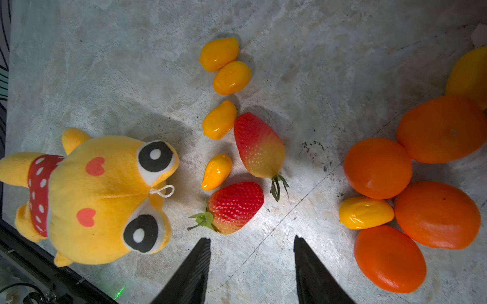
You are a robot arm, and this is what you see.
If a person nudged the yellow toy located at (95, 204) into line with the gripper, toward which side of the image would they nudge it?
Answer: Right
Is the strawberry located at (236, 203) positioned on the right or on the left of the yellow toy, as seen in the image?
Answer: Right
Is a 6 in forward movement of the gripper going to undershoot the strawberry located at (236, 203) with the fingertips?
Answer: No
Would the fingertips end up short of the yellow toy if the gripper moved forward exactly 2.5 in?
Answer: No
